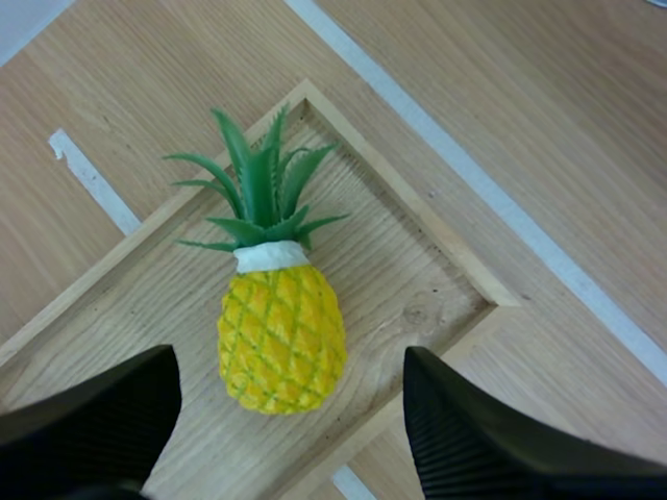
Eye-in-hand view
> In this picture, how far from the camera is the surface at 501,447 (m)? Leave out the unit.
0.06
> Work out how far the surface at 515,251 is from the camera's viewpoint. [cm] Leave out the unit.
23
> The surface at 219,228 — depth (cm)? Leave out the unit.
24
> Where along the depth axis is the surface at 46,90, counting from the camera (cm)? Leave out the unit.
27
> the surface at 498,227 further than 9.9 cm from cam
yes
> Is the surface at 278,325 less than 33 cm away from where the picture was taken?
yes
